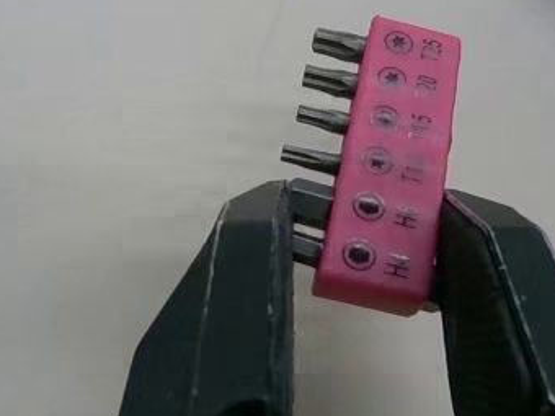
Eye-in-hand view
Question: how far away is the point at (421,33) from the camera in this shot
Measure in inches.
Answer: 4

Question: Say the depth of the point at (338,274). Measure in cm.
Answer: 9

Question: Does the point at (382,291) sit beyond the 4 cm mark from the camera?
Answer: yes

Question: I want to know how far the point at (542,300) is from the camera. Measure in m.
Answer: 0.06

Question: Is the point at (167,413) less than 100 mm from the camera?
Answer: yes

